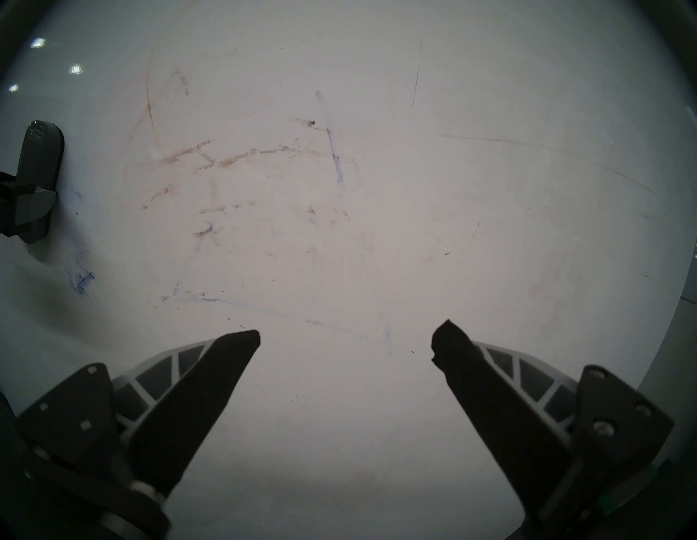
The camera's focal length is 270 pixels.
- Distance (the whiteboard seen at (490, 225), the spot at (279, 285)): 0.193 m
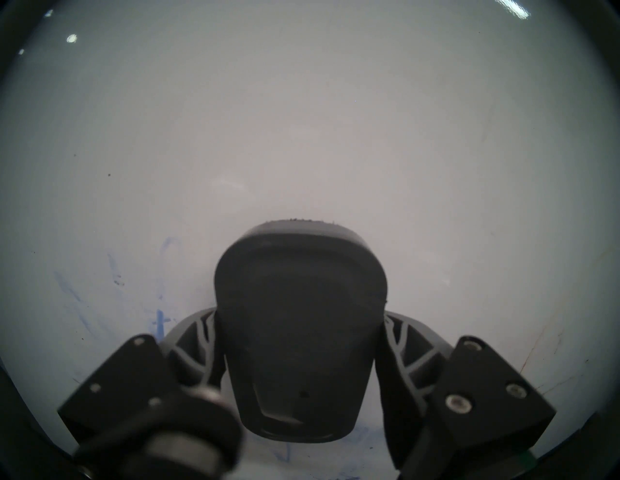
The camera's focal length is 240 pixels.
- Distance (the eraser seen at (300, 335), the whiteboard seen at (301, 116)): 0.120 m
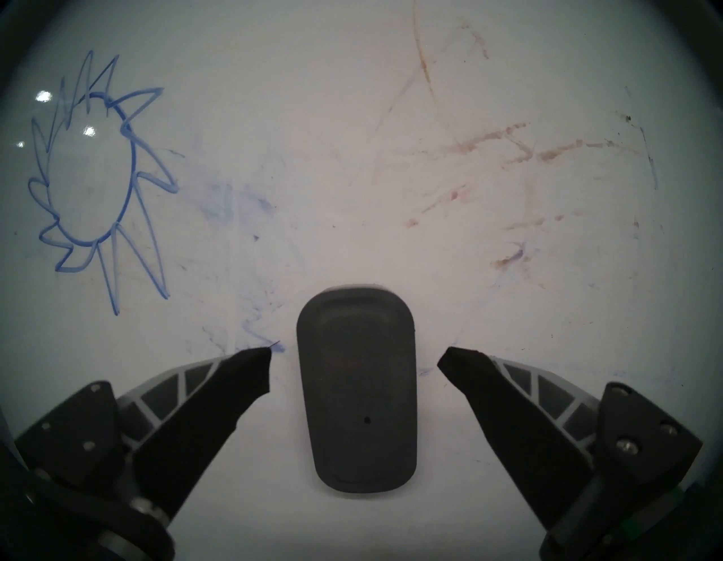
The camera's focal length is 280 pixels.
- Distance (the dark grey eraser seen at (355, 388), the spot at (321, 464)): 0.056 m
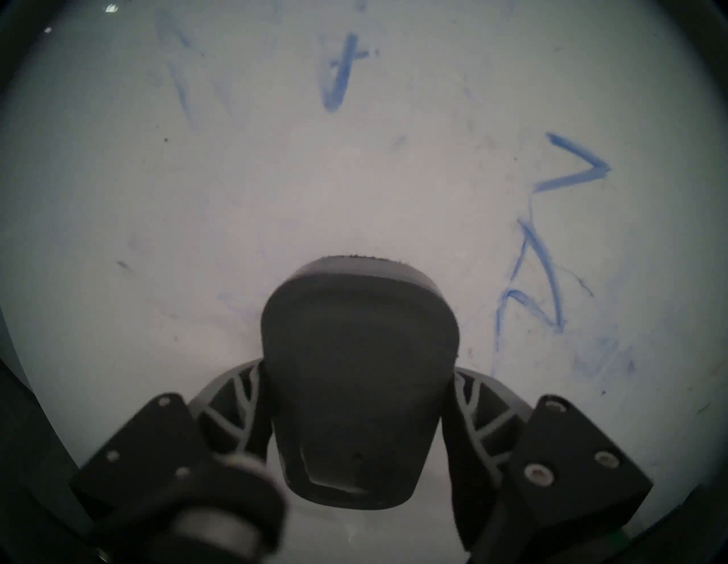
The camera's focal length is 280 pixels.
- Distance (the whiteboard seen at (276, 188), the spot at (169, 262)): 0.056 m
